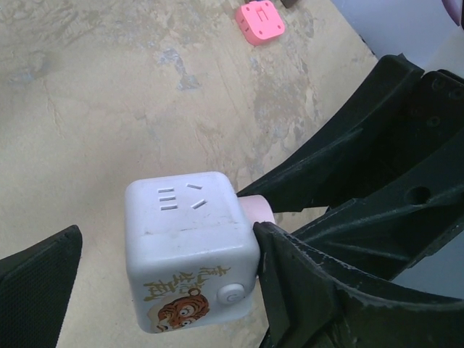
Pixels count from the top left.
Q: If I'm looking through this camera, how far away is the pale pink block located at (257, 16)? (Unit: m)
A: 0.419
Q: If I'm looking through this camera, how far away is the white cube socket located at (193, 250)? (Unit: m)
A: 0.124
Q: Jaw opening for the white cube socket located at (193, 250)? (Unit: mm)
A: 53
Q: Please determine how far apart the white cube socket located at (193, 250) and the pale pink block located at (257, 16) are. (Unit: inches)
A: 15.5
